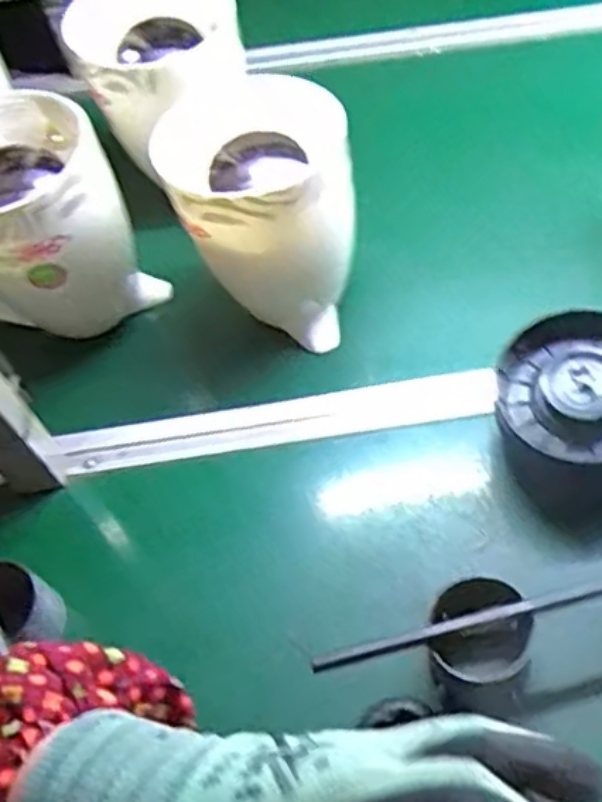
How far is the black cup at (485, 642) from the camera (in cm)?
54.5
